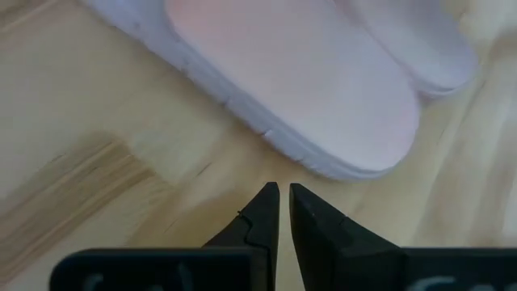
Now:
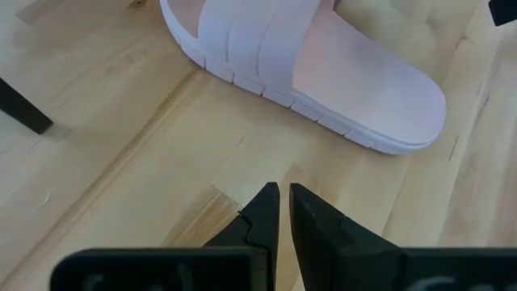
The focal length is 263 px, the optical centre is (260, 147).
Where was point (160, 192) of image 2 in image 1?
[3, 128]
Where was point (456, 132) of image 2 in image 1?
[445, 117]
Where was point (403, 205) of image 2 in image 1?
[375, 195]
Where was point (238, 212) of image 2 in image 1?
[141, 176]
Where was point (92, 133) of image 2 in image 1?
out of view
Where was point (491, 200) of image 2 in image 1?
[471, 201]
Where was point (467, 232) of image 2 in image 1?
[442, 236]
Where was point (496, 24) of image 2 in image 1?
moved
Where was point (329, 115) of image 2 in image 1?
moved
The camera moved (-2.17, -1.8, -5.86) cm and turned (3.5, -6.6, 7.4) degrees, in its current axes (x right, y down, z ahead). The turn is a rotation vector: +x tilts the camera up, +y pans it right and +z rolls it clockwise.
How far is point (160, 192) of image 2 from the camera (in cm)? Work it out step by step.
Match in image 1: (3, 128)
Lens distortion: small
With the camera's turn undone = (3, 128) rotated by (-3.5, 6.6, -7.4) degrees = (57, 173)
Shift in x = 57 - 160 = -103 px
Pixels from centre = 57 - 260 = -203 px
Depth = (focal length × move right - pixels from centre × move ahead) / shift = (263 × (-2.17) - (-203) × (-5.86)) / (-103) = (-570.71 - 1189.58) / (-103) = -1760.29 / (-103) = 17.1 cm
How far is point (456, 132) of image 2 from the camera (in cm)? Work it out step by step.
Match in image 1: (445, 117)
Lens distortion: small
With the camera's turn undone = (445, 117) rotated by (-3.5, 6.6, -7.4) degrees = (488, 104)
Shift in x = 488 - 456 = 32 px
Pixels from centre = 488 - 260 = 228 px
Depth = (focal length × move right - pixels from centre × move ahead) / shift = (263 × (-2.17) - 228 × (-5.86)) / 32 = (-570.71 - (-1336.08)) / 32 = 765.37 / 32 = 23.9 cm
